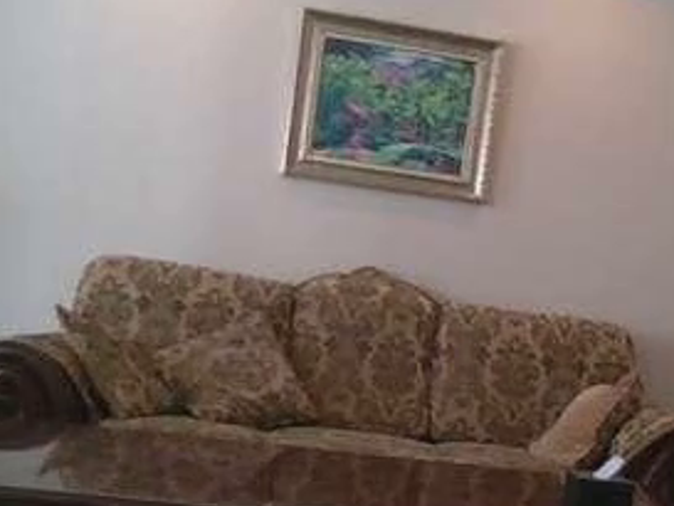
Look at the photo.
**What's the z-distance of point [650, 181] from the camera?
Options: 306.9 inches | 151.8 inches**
151.8 inches

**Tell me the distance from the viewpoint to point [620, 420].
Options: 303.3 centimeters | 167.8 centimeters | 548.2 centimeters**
303.3 centimeters

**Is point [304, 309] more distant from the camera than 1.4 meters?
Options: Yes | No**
Yes

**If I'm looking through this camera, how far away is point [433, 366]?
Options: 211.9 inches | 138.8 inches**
138.8 inches

